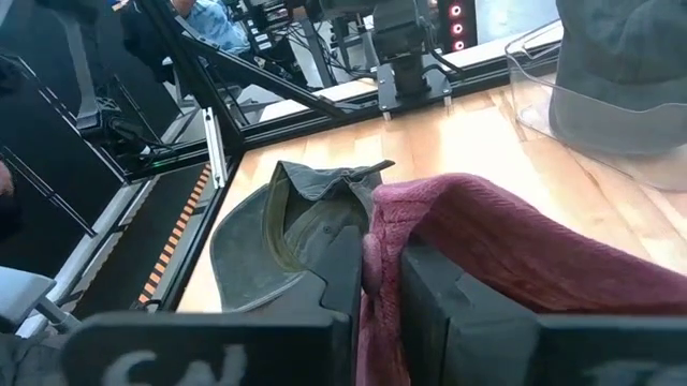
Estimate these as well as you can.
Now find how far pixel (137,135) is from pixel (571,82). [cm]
82.4
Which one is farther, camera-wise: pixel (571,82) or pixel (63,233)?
pixel (63,233)
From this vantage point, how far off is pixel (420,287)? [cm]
7.6
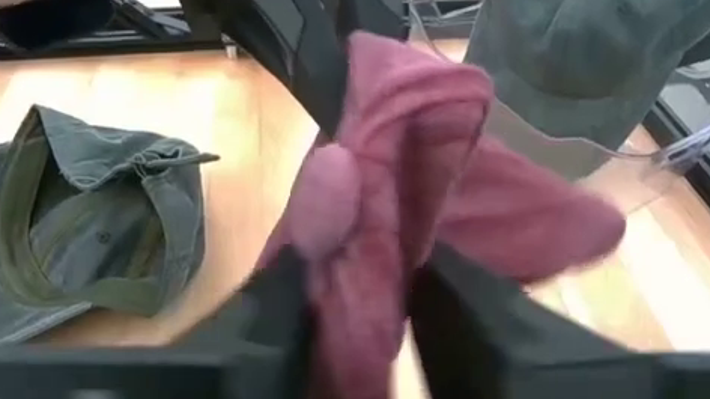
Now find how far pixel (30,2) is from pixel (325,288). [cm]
12.4
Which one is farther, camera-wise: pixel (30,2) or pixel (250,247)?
pixel (250,247)
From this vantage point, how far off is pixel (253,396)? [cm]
4.7
